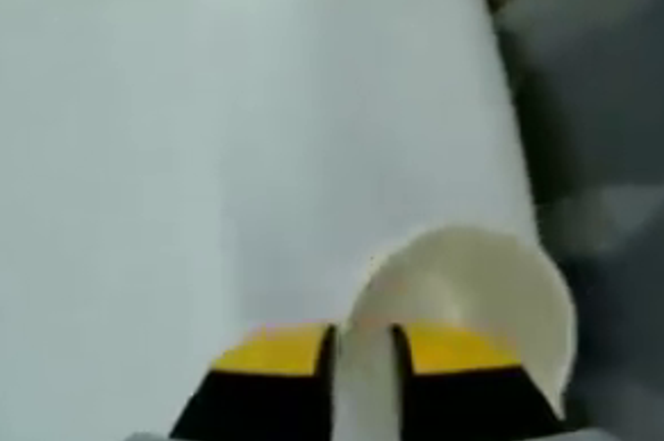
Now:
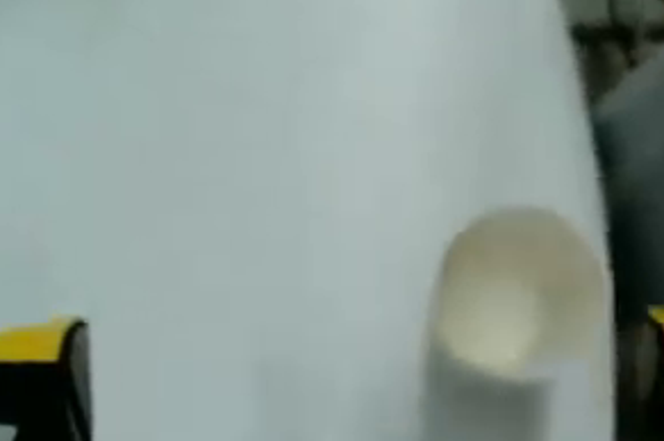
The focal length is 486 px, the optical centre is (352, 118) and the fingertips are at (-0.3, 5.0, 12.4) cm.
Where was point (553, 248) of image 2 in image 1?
[493, 262]
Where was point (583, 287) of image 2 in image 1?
[533, 299]
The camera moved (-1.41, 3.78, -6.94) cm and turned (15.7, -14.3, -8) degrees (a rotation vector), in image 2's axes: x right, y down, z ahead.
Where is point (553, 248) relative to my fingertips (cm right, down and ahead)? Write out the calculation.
Same point in image 1: (493, 262)
Lens distortion: large, but it has little effect on this depth
Without the rotation = (493, 262) rotated by (-15.7, 14.3, 8) degrees = (633, 488)
Parallax in y = 488 - 248 = 240 px
Pixels from centre = 488 - 118 = 370 px
Depth = (focal length * move down - pixels from centre * move ahead) / parallax = (486 * 3.78 - 370 * (-6.94)) / 240 = (1837.08 - (-2567.8)) / 240 = 4404.88 / 240 = 18.4 cm
Right of the camera ≈ 8.3 cm
Down from the camera ≈ 5.4 cm
From the fingertips = (right, down, depth) - fingertips = (8.3, 5.4, 18.4) - (-0.3, 5.0, 12.4) = (8.6, 0.4, 6.0) cm
If I closed now, would that point be between the fingertips? no
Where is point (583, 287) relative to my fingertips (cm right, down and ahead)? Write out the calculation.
Same point in image 1: (533, 299)
Lens distortion: large, but it has little effect on this depth
Without the rotation = (533, 299) rotated by (-15.7, 14.3, 8) degrees = (692, 562)
Parallax in y = 562 - 287 = 275 px
Pixels from centre = 562 - 118 = 444 px
Depth = (focal length * move down - pixels from centre * move ahead) / parallax = (486 * 3.78 - 444 * (-6.94)) / 275 = (1837.08 - (-3081.36)) / 275 = 4918.44 / 275 = 17.9 cm
Right of the camera ≈ 9.7 cm
Down from the camera ≈ 7.1 cm
From the fingertips = (right, down, depth) - fingertips = (9.7, 7.1, 17.9) - (-0.3, 5.0, 12.4) = (10.0, 2.1, 5.5) cm
If I closed now, would that point be between the fingertips? no
